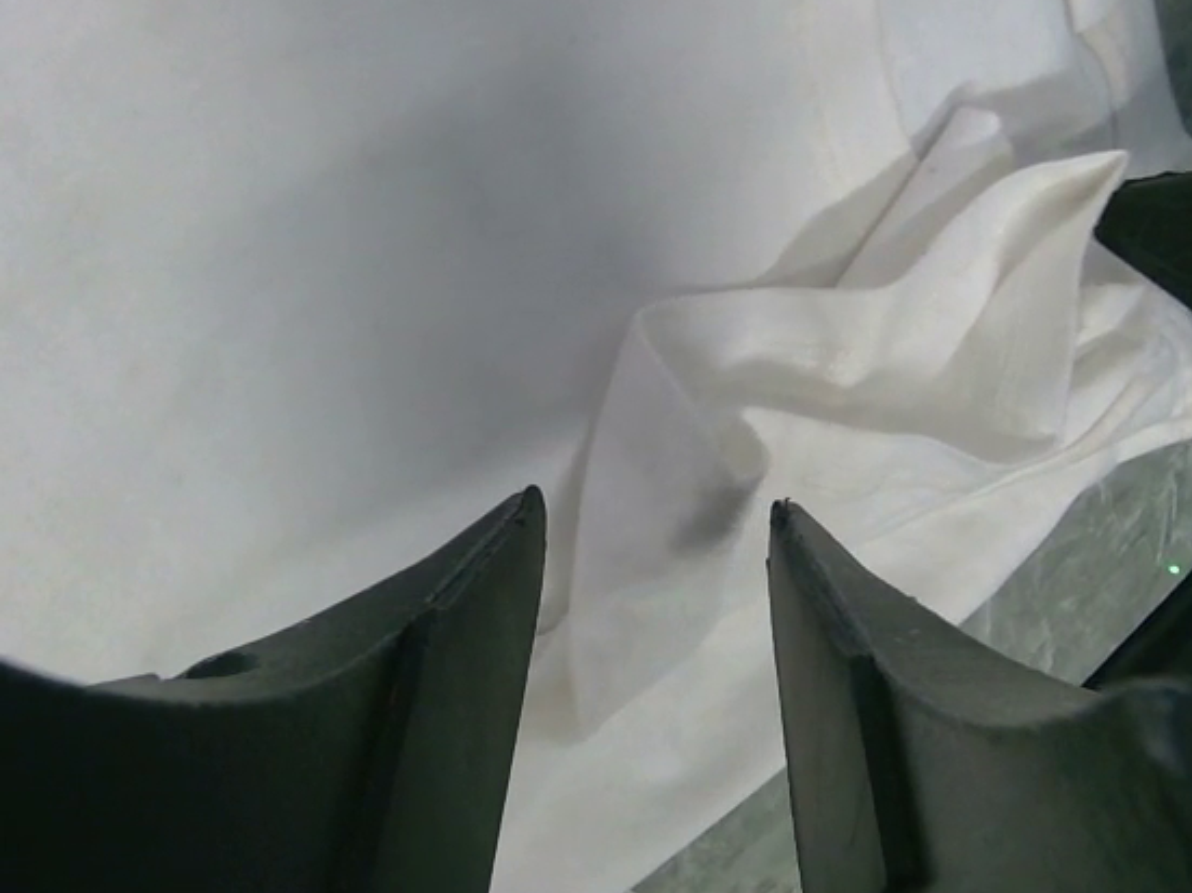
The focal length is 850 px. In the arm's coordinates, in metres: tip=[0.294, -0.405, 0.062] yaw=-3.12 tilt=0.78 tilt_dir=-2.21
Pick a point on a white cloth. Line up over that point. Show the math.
White cloth: pixel (358, 163)
Going straight down, the gripper lands at: (556, 445)
Gap right in the picture ≈ -0.037 m
Gap up in the picture ≈ 0.060 m
Picture right, in the arm's axes = (cos(yaw), sin(yaw)) = (cos(-3.12), sin(-3.12)) = (-1.000, -0.022)
Picture up, in the arm's axes = (-sin(yaw), cos(yaw)) = (0.022, -1.000)
Move = gap right × picture right + gap up × picture up = -0.037 × (-1.000, -0.022) + 0.060 × (0.022, -1.000) = (0.038, -0.059) m
Goal = tip + move = (0.294, -0.405) + (0.038, -0.059) = (0.332, -0.464) m
Distance to move = √(0.038² + (-0.059)²) = 0.070 m
Lined up before the move (within 0.02 m)? 0.070 ≥ 0.02, so no
